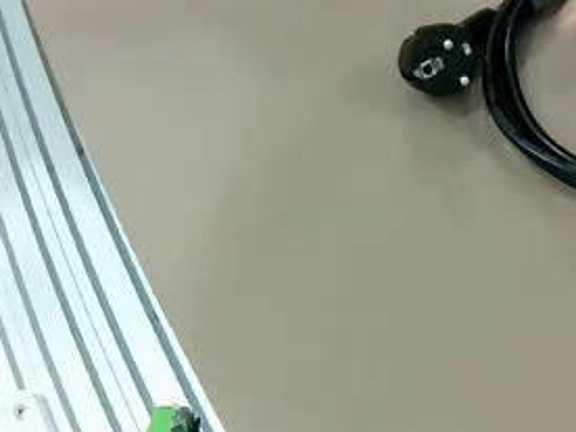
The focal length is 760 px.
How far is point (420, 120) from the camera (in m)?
0.390
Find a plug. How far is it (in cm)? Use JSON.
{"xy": [439, 57], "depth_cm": 37.6}
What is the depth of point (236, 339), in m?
0.355
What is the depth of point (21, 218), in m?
0.572
